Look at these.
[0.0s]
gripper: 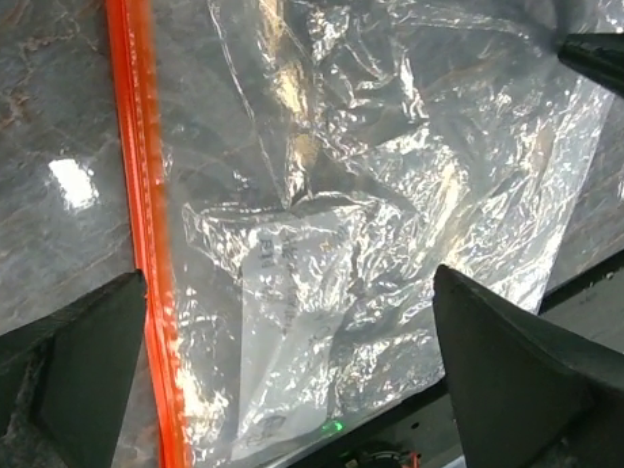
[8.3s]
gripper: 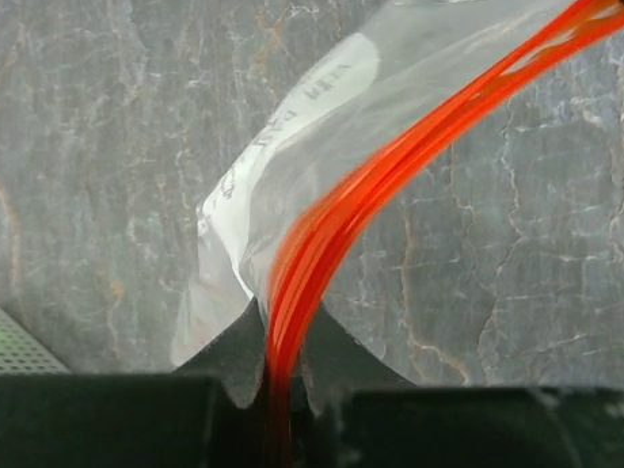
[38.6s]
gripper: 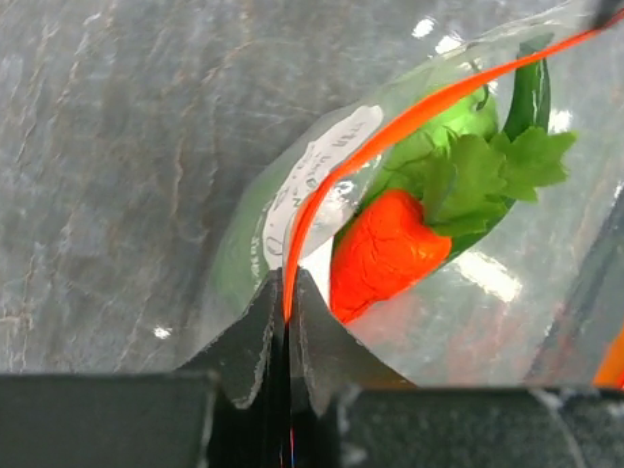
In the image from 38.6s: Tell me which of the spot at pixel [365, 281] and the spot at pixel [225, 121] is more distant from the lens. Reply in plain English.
The farther one is the spot at pixel [225, 121].
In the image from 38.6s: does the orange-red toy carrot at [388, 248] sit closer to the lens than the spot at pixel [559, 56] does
Yes.
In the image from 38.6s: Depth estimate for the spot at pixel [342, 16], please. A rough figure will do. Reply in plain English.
Estimated at 368 millimetres.
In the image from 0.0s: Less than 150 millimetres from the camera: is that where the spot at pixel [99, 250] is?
No.
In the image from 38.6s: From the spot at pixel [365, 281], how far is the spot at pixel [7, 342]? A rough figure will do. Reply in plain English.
Roughly 220 millimetres.
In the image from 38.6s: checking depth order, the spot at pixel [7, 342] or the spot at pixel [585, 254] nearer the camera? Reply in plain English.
The spot at pixel [7, 342] is nearer the lens.
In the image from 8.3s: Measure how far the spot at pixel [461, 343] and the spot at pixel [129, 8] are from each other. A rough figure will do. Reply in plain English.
I'd say 383 millimetres.
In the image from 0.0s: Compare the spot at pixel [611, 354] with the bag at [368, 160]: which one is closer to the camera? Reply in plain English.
The closer one is the spot at pixel [611, 354].
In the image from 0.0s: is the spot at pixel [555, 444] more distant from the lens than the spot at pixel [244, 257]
No.
